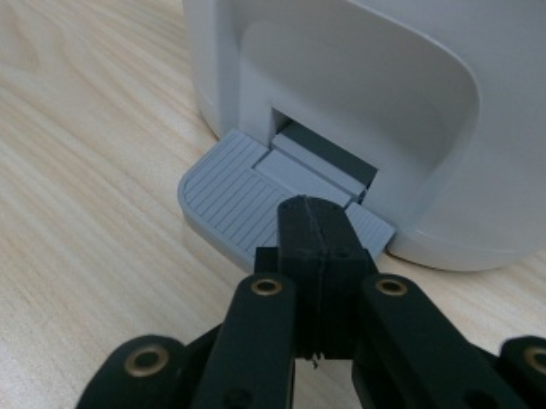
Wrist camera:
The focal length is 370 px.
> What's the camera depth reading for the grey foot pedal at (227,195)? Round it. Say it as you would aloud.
twelve centimetres
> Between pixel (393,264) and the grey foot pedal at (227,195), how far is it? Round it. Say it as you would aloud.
six centimetres
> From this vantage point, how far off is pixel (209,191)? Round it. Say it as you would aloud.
twelve centimetres
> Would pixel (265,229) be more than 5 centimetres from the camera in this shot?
yes
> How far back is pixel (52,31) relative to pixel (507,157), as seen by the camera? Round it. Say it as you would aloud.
eleven centimetres
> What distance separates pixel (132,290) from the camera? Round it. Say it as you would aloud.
eleven centimetres
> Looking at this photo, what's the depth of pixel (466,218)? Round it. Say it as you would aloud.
ten centimetres
